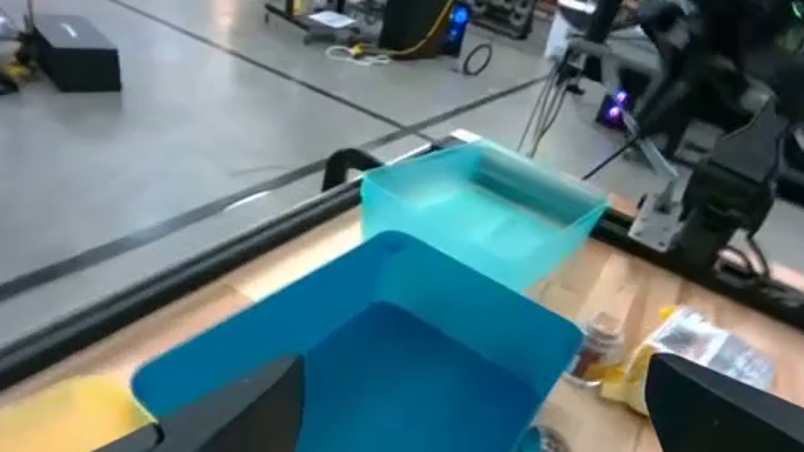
What planar nudge makes the fingers point straight at the yellow tray near x=14, y=442 in cm?
Left 20.8 cm / down 10.3 cm.
In the approach direction, what's the distance between the fingertips and the blue bin near x=436, y=352 in cm?
30.7 cm.
Exercise: find the lateral displacement from the fingertips to the blue bin near x=436, y=352. Answer in cm.
Left 0.8 cm.
